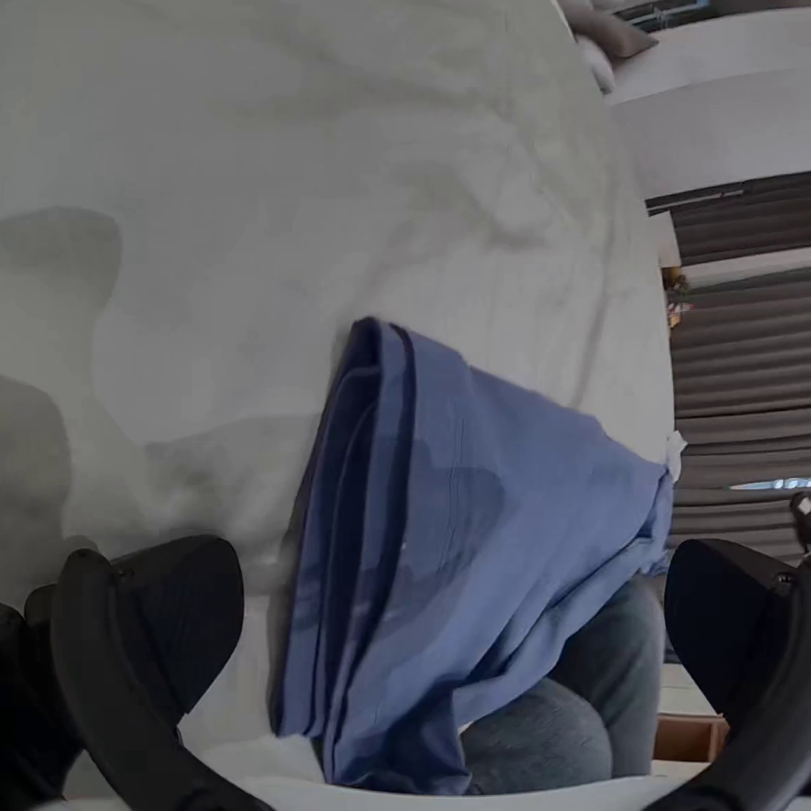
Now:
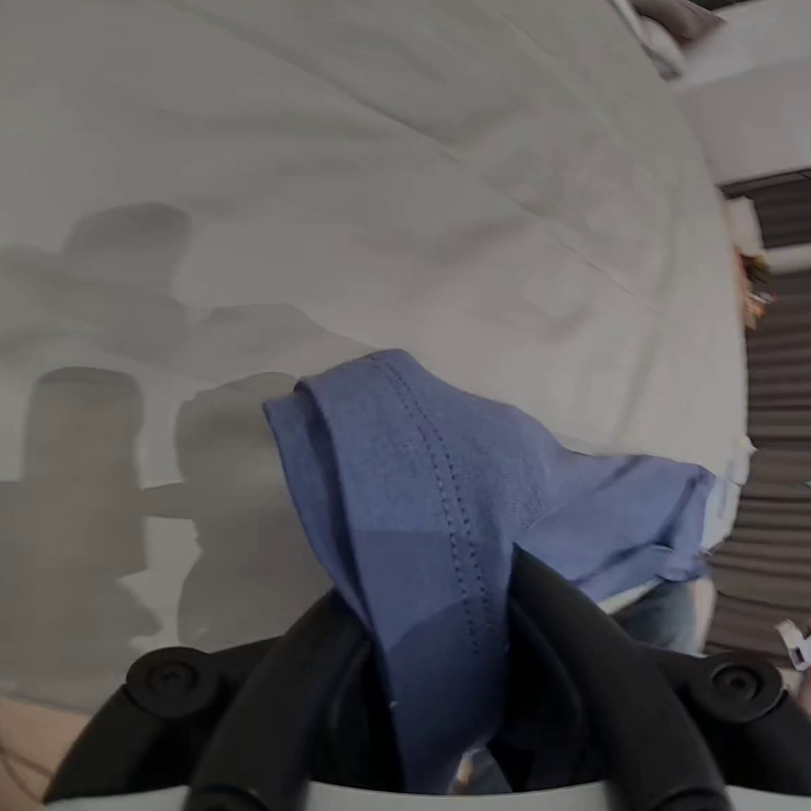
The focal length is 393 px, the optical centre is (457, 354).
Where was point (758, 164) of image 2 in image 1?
[682, 180]
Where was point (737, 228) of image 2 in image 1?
[662, 239]
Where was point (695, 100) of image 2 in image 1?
[625, 116]
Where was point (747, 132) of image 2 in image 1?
[673, 146]
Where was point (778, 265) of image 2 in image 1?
[695, 280]
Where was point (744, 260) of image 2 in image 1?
[663, 272]
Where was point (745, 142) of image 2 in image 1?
[670, 157]
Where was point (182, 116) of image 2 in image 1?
out of view
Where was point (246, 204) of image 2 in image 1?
out of view
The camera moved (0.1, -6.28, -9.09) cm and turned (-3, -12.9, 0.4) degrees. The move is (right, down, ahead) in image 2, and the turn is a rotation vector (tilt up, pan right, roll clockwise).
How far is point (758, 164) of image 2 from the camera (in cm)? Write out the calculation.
In image 1: (682, 180)
Lens distortion: too large to triangulate
Depth by eye ≈ 165.4 cm
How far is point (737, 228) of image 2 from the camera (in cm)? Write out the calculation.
In image 1: (662, 239)
Lens distortion: too large to triangulate
Depth by eye ≈ 171.1 cm
